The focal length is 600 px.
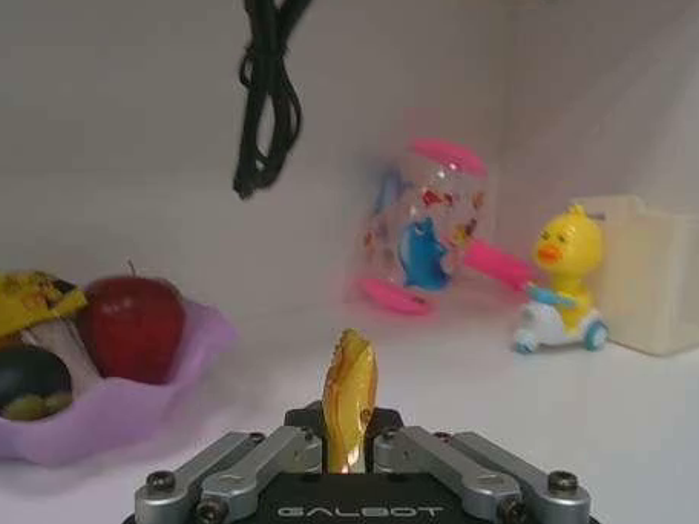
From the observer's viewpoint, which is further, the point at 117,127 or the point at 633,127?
the point at 633,127

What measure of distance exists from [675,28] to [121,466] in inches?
23.76

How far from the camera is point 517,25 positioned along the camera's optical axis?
0.716 metres

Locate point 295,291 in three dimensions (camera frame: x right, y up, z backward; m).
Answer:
(-0.056, -0.031, -0.613)

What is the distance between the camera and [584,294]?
533 millimetres

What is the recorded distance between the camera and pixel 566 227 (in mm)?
516

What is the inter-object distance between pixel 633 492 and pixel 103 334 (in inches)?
13.17

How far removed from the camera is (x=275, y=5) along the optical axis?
25.8 cm

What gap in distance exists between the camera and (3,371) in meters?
0.318

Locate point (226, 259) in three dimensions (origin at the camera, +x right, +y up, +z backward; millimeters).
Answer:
(-116, 2, -559)

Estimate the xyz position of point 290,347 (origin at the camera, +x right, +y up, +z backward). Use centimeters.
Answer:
(-5.2, -7.4, -51.8)

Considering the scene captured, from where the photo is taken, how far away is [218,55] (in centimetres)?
51.5

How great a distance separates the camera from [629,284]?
53.0cm

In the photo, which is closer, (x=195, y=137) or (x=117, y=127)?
(x=117, y=127)

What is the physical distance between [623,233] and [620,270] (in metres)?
0.032

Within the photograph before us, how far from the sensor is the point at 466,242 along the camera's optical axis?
60.6 centimetres

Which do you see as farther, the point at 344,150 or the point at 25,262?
the point at 344,150

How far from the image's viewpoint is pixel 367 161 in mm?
634

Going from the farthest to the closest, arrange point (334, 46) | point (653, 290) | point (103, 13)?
point (334, 46), point (653, 290), point (103, 13)

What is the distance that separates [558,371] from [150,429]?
319 millimetres

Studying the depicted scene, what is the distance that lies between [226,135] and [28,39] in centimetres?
17.2

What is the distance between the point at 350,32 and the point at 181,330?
33.9cm

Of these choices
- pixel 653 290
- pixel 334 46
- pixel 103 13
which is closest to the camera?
pixel 103 13
